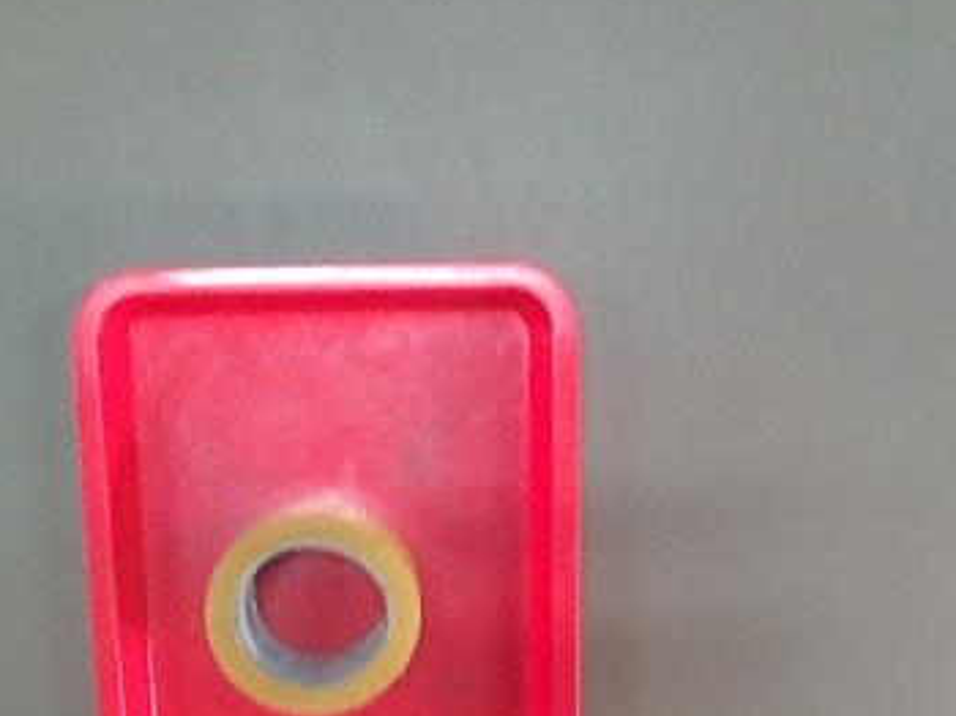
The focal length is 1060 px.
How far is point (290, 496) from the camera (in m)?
0.59
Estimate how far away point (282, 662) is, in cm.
59.3
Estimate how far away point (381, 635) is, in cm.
59.3
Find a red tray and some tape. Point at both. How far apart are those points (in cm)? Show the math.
Red tray: pixel (331, 452), depth ~ 58.9 cm
Tape: pixel (301, 684), depth ~ 58.4 cm
Offset in the image plane ~ 12.9 cm
Depth offset = 58.9 - 58.4 = 0.5 cm
Total distance = sqrt(offset in the image plane**2 + depth offset**2) = sqrt(12.9**2 + 0.5**2) = 12.9 cm
